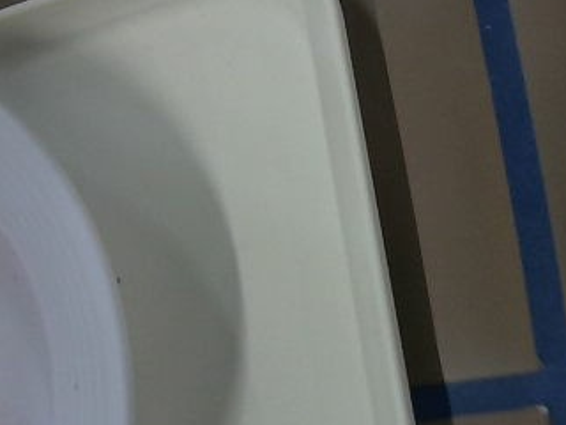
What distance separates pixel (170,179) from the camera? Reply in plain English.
The camera is 266 millimetres from pixel (170,179).

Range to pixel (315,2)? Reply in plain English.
It's 241 millimetres away.

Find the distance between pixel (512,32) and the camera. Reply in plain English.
Approximately 220 millimetres.

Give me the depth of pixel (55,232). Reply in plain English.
Maybe 246 millimetres.

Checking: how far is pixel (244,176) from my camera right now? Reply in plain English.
Estimated at 254 millimetres.

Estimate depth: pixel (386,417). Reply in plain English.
235 millimetres or so.

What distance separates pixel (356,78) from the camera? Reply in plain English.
241 millimetres or so.

